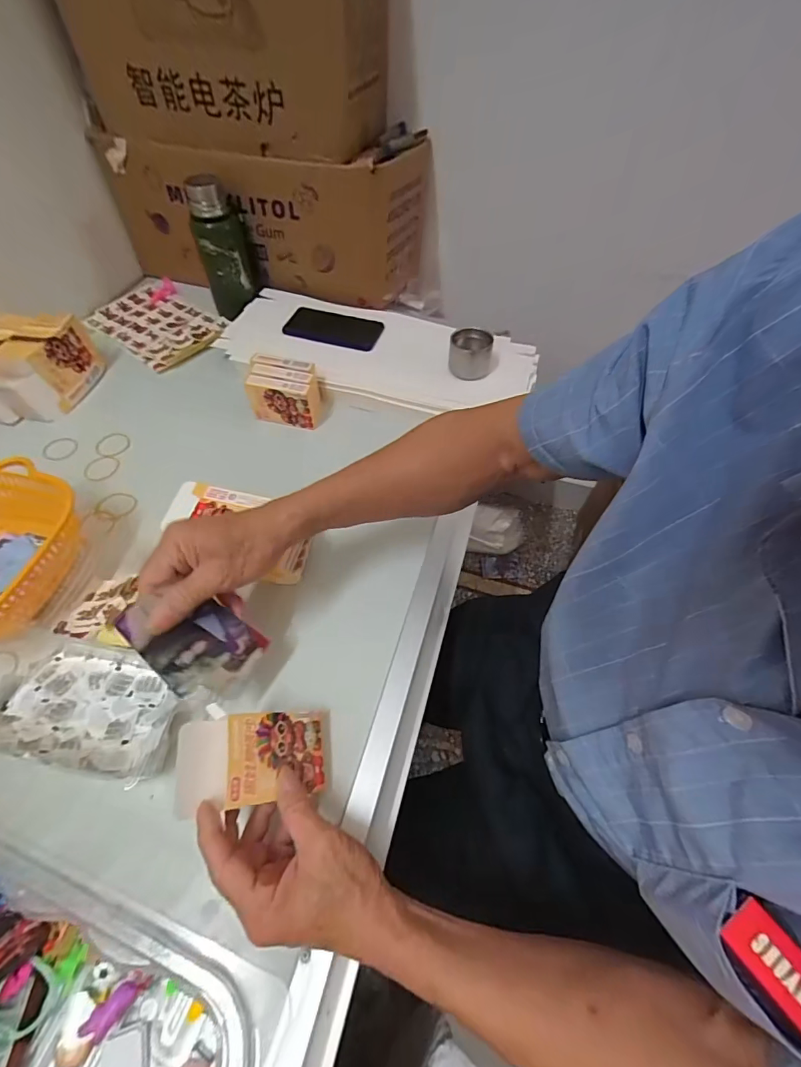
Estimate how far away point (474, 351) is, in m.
0.650
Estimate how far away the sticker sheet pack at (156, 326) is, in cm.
81.8
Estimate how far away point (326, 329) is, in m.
0.747
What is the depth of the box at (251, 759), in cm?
36.6
